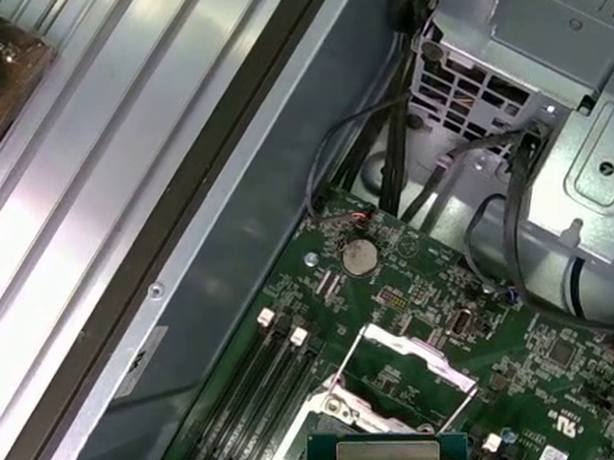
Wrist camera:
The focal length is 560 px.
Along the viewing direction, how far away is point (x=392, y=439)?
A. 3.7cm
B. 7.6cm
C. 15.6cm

C

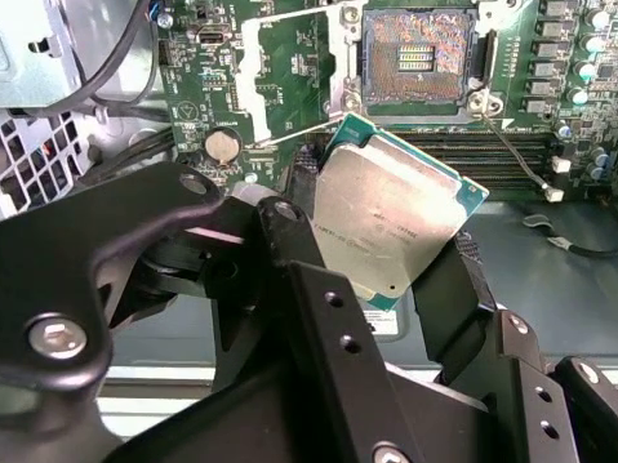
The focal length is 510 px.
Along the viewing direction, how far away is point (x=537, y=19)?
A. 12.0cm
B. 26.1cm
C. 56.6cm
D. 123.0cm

B

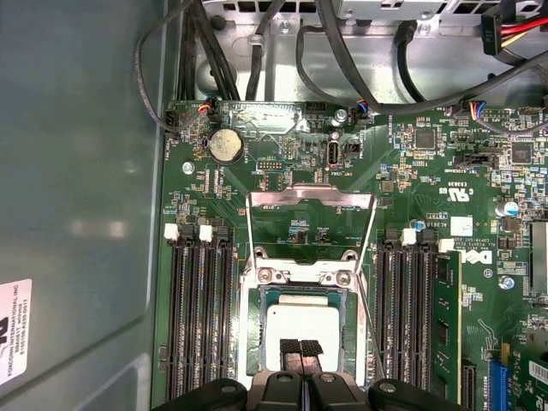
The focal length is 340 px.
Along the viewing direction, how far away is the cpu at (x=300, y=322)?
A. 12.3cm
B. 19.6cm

B

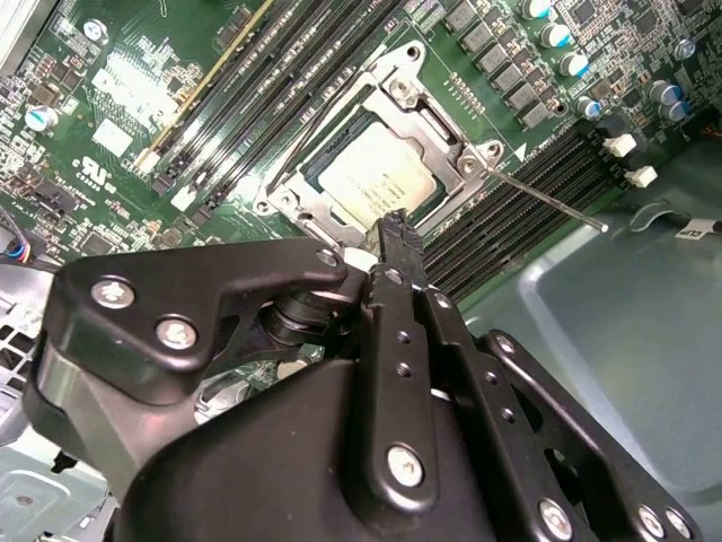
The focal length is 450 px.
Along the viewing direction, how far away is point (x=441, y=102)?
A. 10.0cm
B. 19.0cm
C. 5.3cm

B

